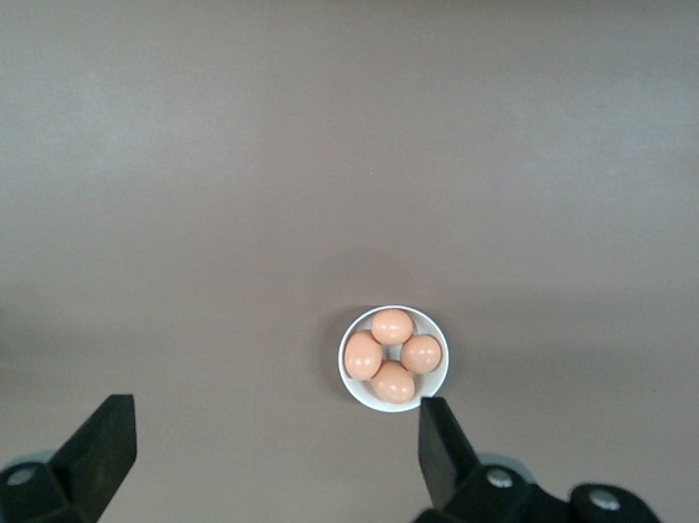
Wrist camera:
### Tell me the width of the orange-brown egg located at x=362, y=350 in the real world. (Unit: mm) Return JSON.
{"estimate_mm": 39}

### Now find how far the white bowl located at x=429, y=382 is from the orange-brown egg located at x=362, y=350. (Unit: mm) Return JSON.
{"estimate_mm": 83}

